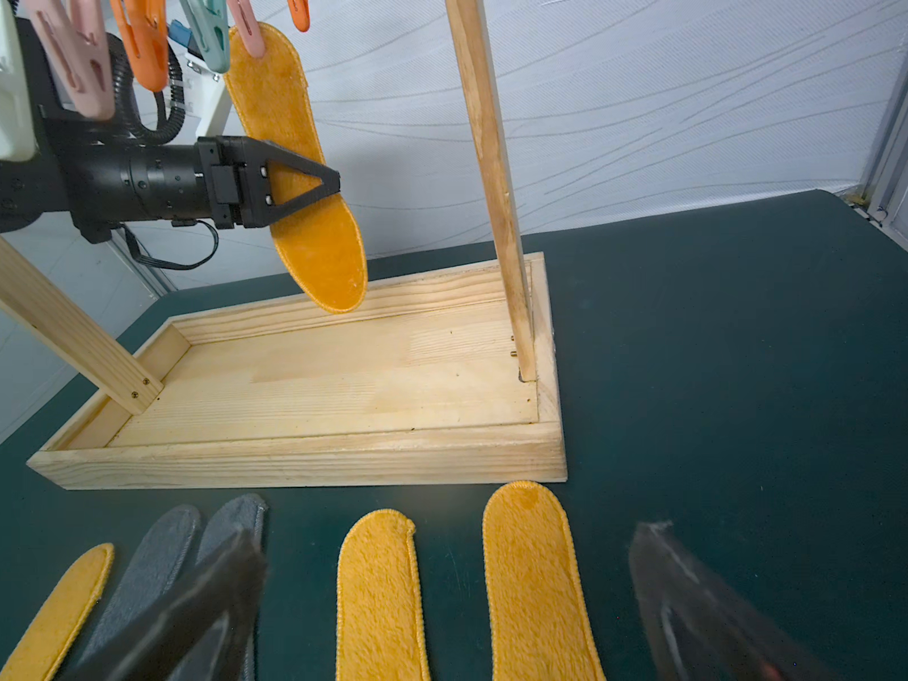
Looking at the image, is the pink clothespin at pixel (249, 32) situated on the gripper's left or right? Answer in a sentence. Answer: In the photo, the pink clothespin at pixel (249, 32) is found to the left of the gripper.
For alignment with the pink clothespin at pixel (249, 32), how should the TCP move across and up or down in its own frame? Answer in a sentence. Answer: The sideways and vertical offset from the gripper's axis to the pink clothespin at pixel (249, 32) is 13.2 centimeters left and 14.2 centimeters up.
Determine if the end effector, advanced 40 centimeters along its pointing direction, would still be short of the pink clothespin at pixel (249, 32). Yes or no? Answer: no
